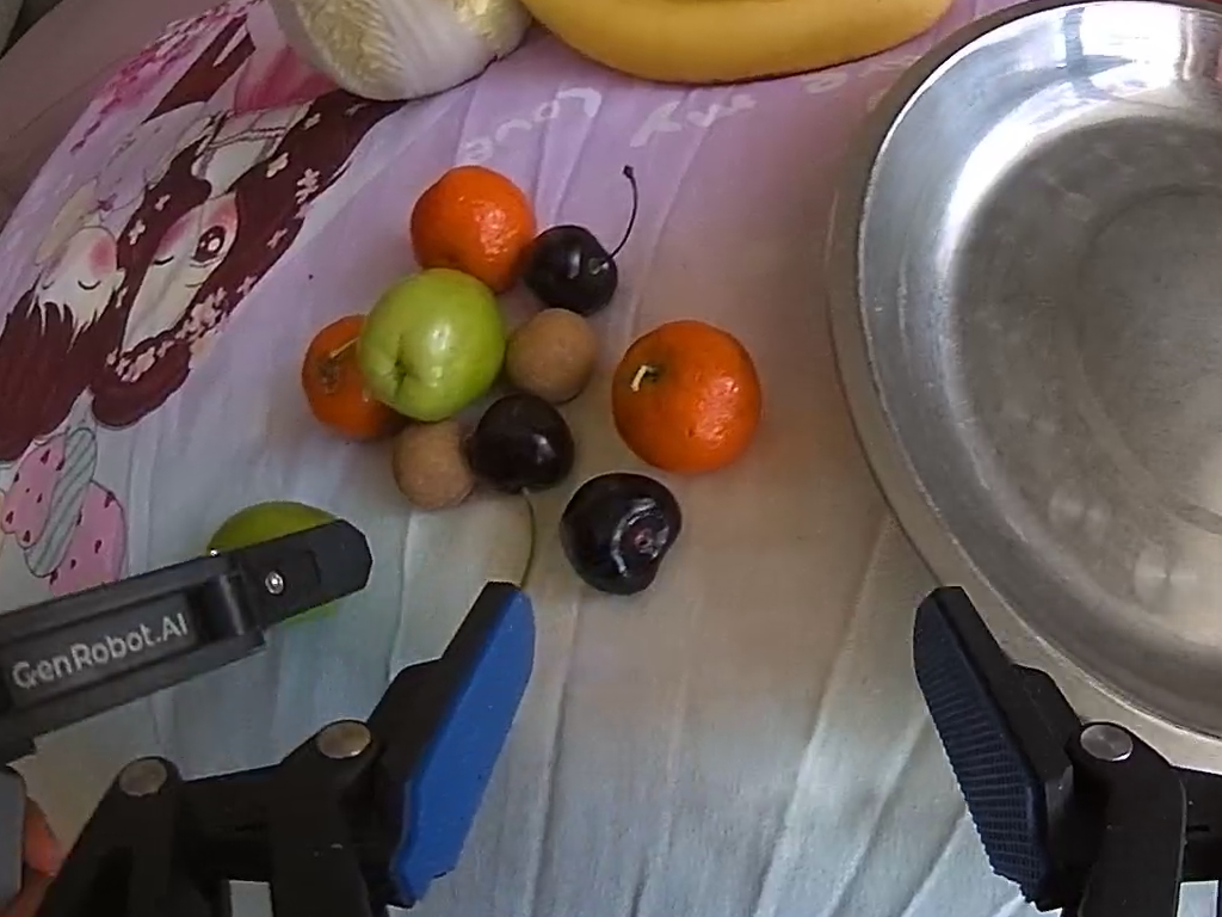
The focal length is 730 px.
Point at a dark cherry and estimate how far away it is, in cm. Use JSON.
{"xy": [619, 527], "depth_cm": 15.7}
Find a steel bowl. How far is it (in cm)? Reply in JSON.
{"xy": [1196, 354], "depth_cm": 16.7}
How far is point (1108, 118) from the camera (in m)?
0.199
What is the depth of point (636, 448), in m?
0.170
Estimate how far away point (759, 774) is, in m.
0.143
